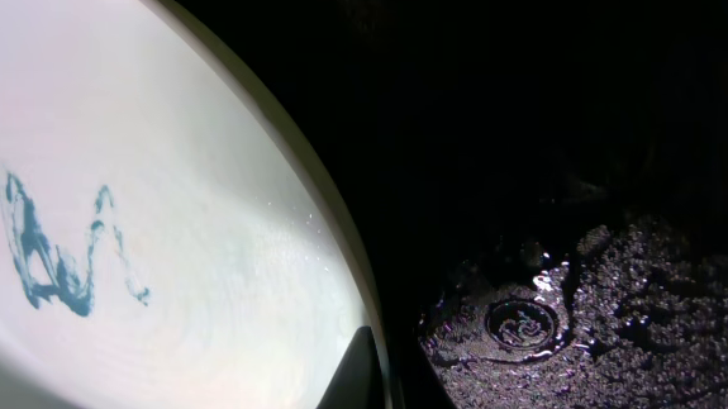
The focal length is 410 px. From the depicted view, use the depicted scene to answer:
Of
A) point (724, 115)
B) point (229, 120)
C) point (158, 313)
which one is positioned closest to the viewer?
point (724, 115)

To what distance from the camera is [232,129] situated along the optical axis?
8.3 cm

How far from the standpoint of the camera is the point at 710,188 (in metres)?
0.066

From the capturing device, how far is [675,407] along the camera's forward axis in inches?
3.39

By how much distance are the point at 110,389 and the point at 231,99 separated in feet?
0.424

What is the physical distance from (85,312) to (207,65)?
3.79 inches

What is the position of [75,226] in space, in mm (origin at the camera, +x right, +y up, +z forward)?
(-77, -6, 111)

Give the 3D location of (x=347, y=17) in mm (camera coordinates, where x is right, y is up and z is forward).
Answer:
(-3, 32, 71)

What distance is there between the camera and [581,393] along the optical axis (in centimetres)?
9.2

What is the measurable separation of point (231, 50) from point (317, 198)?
1.27 inches

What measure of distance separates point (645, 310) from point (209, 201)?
0.307ft

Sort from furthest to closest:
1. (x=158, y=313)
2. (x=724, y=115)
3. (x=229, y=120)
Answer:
(x=158, y=313) → (x=229, y=120) → (x=724, y=115)

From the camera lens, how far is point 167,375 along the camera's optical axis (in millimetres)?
133

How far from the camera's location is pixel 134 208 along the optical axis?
102mm

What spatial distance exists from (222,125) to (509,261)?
0.064 metres

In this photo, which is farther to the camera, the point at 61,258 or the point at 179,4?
the point at 61,258

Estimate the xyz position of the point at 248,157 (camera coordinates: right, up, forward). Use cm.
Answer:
(-2.4, 1.0, 8.5)

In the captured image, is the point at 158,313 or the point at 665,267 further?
the point at 158,313

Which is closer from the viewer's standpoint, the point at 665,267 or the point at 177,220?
the point at 665,267

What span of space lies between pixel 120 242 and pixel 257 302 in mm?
40

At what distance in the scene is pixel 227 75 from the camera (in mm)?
78

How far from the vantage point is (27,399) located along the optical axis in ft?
0.515

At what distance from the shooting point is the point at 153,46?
3.18 inches
